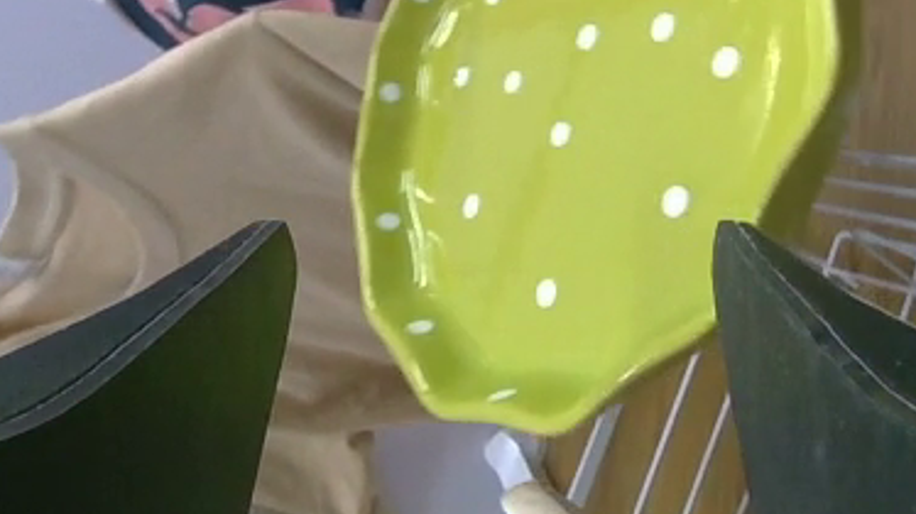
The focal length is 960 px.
Prompt: In which direction and by how much should the end effector translate sideways to align with the plate at x=611, y=62? Tell me briefly.
Response: Close to 2.5 centimetres right.

Prompt: Tell me how much farther the gripper must advance to line up with the plate at x=611, y=62. Answer in a sentence.
Response: That'd be 9.9 centimetres.

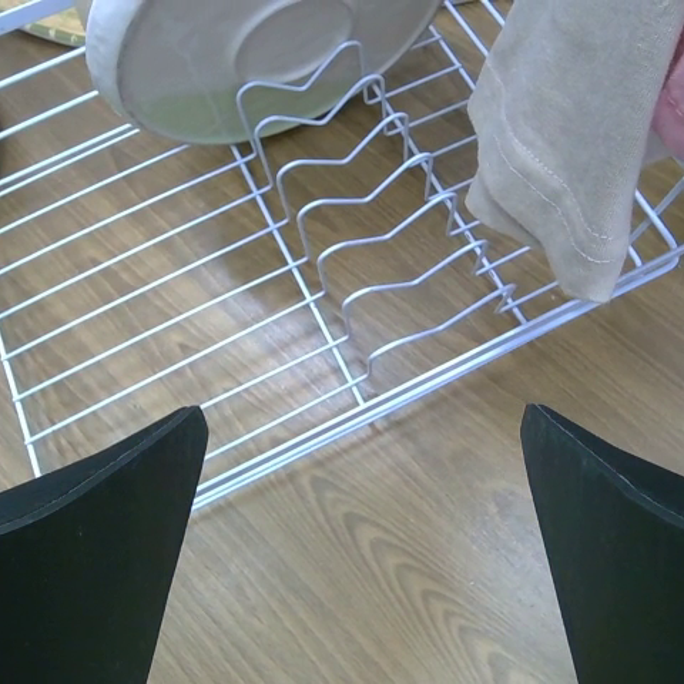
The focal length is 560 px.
Prompt: In which direction and by how much should the end effector translate sideways to align with the tan garment at x=580, y=128? Tell me briefly.
Response: Close to 5.7 centimetres right.

Prompt: Tell me how much farther the gripper must advance to line up with the tan garment at x=580, y=128. Answer in a sentence.
Response: That'd be 5.3 centimetres.

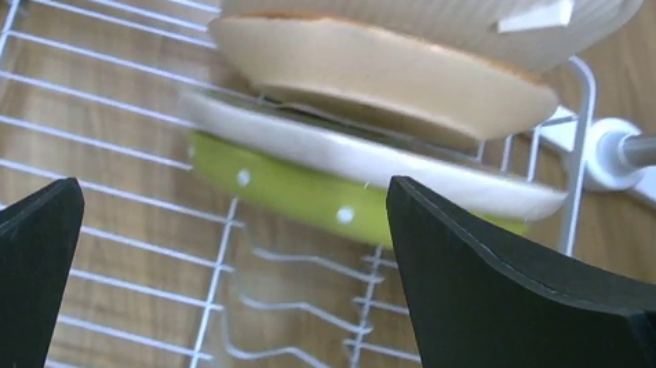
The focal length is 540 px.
Prompt: In which direction and by how much should the end effector translate sideways to align with the green plate at x=360, y=206? Tell me briefly.
Response: Close to 5.0 centimetres right.

Prompt: Tell me how much farther the gripper must advance to line up with the green plate at x=360, y=206. Answer in a sentence.
Response: That'd be 3.3 centimetres.

